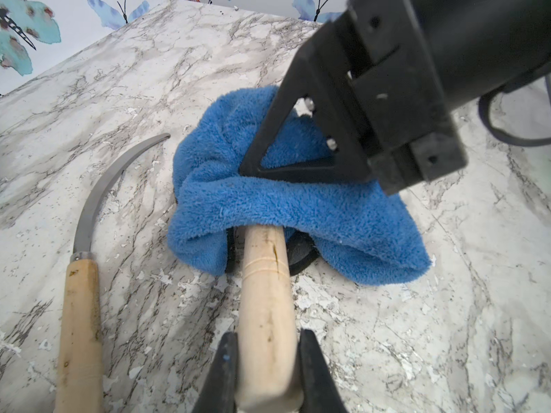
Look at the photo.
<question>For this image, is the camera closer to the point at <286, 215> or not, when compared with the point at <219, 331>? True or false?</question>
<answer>true</answer>
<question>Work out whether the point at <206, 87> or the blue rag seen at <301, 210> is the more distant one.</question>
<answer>I think the point at <206, 87>.</answer>
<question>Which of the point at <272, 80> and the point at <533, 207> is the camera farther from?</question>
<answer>That would be the point at <272, 80>.</answer>
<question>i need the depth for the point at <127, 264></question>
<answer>Close to 7.5 inches.</answer>
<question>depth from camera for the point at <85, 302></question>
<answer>Looks like 6.2 inches.</answer>
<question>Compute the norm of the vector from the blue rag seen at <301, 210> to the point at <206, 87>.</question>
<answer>Roughly 11.4 inches in a straight line.</answer>
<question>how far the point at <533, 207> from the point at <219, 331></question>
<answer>I'd say 11.8 inches.</answer>
